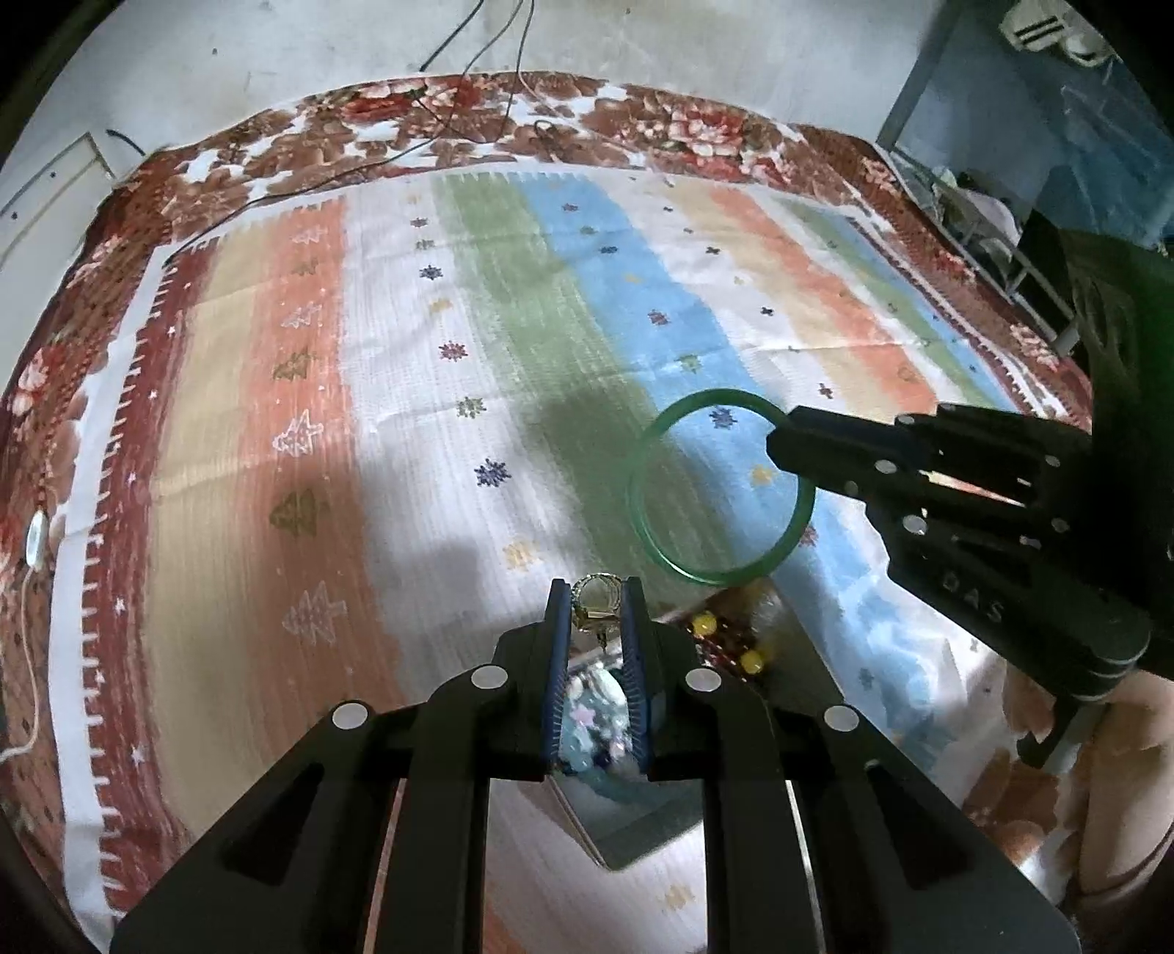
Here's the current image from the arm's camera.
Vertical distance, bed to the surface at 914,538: 7 inches
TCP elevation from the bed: 5 inches
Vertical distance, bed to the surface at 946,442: 7 inches
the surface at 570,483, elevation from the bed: 0 inches
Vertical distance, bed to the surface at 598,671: 1 inch
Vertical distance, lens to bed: 10 inches
